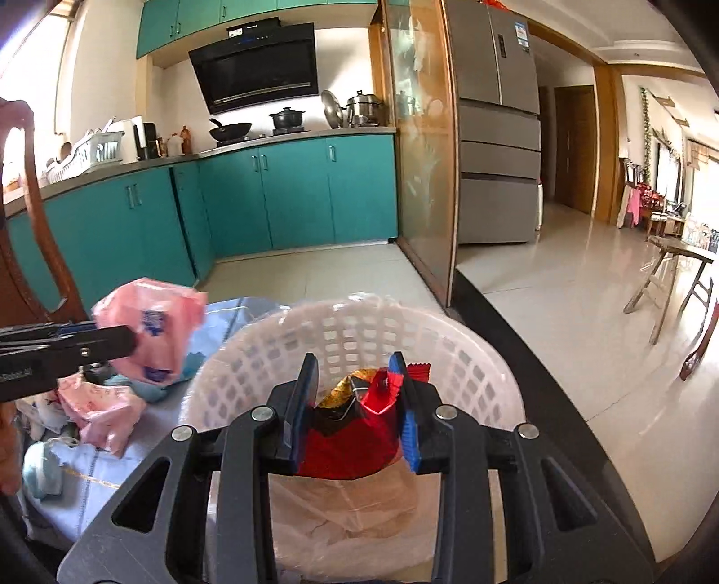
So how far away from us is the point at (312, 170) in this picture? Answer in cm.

Estimated at 156.3 cm.

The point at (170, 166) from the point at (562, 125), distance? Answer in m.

Straight line: 4.941 m.

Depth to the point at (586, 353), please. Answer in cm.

Roughly 81.1 cm from the viewpoint.

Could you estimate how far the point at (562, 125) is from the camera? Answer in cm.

About 281.2 cm.

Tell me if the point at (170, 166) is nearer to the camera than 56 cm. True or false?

false

